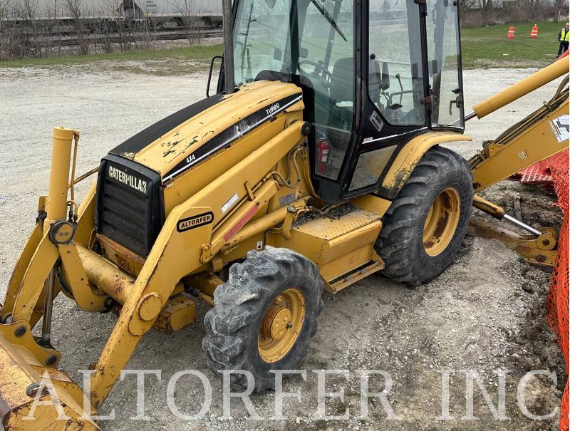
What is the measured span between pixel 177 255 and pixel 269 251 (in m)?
0.53

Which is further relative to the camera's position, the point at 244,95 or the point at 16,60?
the point at 16,60

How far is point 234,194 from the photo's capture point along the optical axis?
3856 mm

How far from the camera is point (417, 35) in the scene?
14.8 feet

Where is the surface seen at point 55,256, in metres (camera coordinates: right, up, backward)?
(-1.28, -0.22, -3.52)

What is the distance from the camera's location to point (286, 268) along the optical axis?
11.8 feet

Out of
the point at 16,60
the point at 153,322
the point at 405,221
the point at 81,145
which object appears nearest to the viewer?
the point at 153,322

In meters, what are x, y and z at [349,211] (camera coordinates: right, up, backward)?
(0.44, 0.03, -4.58)

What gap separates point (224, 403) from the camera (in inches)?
147

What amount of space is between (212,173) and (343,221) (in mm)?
1061

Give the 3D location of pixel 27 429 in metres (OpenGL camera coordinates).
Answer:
(-1.12, -0.92, -2.77)

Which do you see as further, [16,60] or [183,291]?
[16,60]

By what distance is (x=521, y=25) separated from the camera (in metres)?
31.7

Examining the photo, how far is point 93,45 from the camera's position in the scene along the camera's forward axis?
2007 cm

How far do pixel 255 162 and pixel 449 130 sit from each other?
6.36 ft

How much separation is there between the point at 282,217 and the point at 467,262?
1977 mm

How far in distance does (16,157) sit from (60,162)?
5401 millimetres

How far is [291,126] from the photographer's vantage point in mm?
4196

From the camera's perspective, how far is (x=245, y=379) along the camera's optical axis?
360cm

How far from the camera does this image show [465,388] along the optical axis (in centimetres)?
394

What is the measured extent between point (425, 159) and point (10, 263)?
3511 millimetres

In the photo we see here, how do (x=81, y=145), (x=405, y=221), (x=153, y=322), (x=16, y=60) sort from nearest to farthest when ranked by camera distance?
(x=153, y=322) → (x=405, y=221) → (x=81, y=145) → (x=16, y=60)

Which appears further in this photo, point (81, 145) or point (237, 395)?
point (81, 145)
